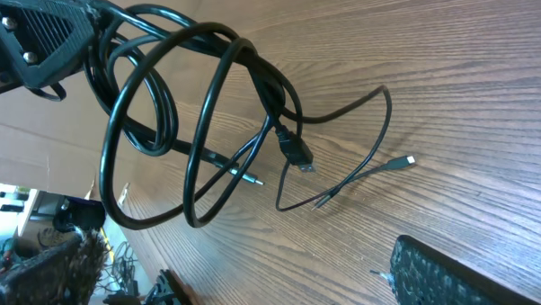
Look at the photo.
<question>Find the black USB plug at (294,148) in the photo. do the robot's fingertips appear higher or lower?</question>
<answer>lower</answer>
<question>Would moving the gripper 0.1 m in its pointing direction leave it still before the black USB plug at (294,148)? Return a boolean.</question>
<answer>false</answer>
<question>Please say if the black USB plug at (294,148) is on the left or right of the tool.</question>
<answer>right</answer>
